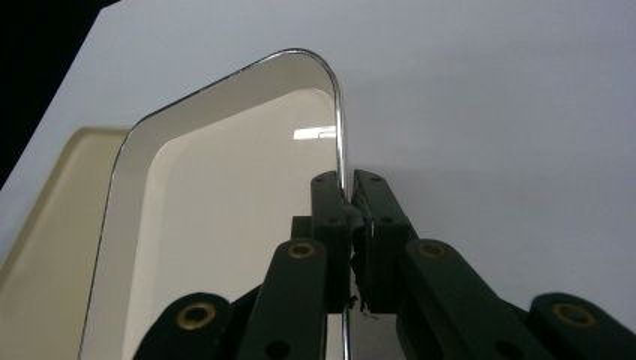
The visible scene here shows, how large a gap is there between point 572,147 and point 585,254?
42 millimetres

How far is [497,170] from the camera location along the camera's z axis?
0.139m

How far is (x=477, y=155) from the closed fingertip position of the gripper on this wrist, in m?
0.074

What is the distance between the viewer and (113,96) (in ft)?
1.319

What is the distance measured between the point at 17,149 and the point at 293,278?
2.182ft

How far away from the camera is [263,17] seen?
0.278 meters

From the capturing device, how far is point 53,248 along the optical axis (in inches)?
13.28

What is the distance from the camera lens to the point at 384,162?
0.548 feet

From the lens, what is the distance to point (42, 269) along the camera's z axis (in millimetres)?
333

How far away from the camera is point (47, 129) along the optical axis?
48.7cm

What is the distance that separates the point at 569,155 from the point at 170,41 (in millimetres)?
386

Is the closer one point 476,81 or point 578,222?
point 578,222

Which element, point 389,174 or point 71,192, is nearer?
point 389,174

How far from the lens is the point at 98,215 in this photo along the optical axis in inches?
12.20

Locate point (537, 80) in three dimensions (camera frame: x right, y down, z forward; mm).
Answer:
(98, -45, 143)

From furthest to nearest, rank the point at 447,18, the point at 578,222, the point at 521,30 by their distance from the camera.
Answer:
the point at 447,18
the point at 521,30
the point at 578,222

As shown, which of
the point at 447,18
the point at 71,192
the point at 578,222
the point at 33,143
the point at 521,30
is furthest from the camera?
the point at 33,143

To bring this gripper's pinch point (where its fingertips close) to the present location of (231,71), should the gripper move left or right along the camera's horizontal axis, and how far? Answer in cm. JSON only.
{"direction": "left", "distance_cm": 8.1}

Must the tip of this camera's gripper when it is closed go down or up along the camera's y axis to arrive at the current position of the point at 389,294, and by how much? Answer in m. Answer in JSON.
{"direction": "down", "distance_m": 0.019}

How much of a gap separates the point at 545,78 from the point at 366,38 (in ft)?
0.342

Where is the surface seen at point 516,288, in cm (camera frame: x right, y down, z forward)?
(7.6, 4.1, 12.2)

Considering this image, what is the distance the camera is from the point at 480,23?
165 millimetres

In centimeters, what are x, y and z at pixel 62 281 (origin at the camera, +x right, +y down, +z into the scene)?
(-24.0, 9.5, 30.4)

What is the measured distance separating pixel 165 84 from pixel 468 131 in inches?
11.86

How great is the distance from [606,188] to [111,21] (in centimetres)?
62.9

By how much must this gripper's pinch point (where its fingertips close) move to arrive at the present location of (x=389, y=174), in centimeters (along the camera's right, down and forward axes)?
(2.7, -1.1, 5.1)

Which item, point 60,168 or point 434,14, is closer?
point 434,14
